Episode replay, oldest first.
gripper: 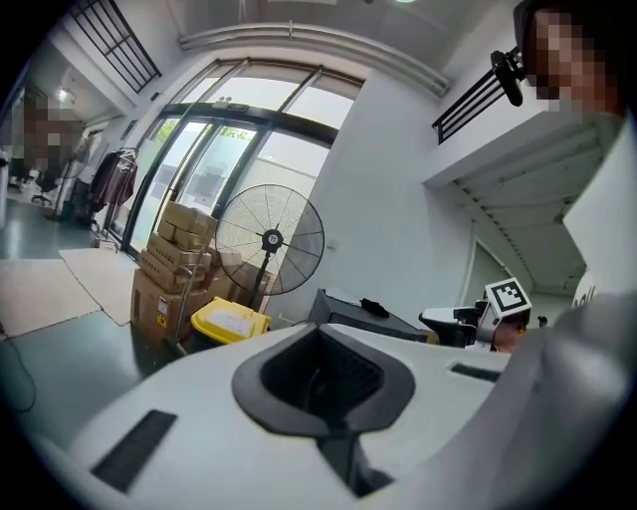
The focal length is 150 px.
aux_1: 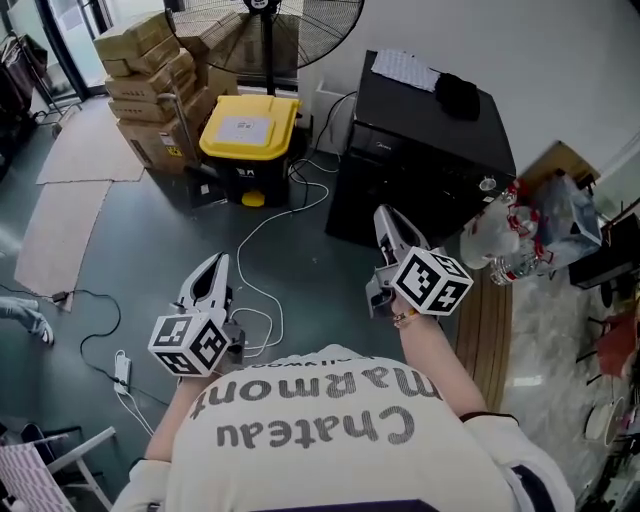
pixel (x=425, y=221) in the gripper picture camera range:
5.1 feet.
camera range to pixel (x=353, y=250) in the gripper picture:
4.8 feet.
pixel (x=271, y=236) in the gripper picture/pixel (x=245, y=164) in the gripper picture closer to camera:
Pixel (x=271, y=236) in the gripper picture.
